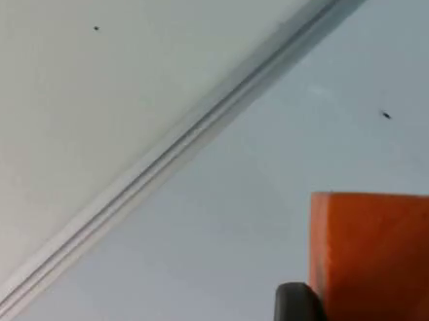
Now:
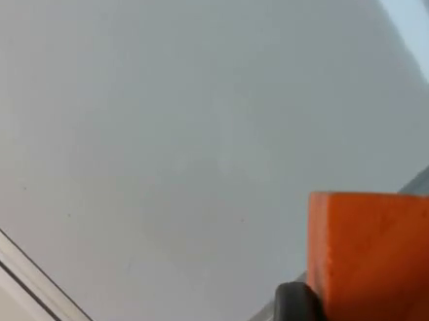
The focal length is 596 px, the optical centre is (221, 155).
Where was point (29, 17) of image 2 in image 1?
out of view
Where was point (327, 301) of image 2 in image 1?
on the gripper
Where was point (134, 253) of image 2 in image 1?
out of view
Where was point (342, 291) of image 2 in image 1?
moved
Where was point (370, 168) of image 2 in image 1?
out of view
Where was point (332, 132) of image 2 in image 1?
out of view
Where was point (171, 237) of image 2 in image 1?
out of view
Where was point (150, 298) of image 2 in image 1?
out of view
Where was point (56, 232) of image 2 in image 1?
out of view
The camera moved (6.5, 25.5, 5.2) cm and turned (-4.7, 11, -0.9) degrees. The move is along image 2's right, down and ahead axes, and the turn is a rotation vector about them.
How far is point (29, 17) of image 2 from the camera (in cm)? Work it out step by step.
In image 1: out of view, so can't triangulate
Depth ~ 24.6 cm
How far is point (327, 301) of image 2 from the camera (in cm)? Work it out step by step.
In image 1: it moves with the camera, so can't triangulate
Depth ~ 10.7 cm
